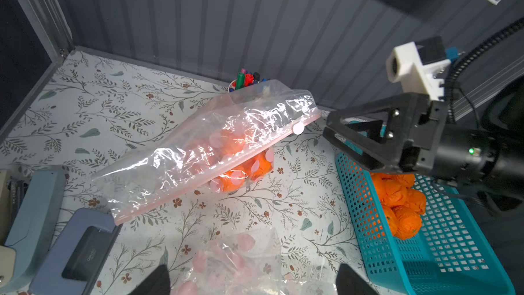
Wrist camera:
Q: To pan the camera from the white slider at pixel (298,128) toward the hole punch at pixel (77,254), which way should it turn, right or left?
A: left
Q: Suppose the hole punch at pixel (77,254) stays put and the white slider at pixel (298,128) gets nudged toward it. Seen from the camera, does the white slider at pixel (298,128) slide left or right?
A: left
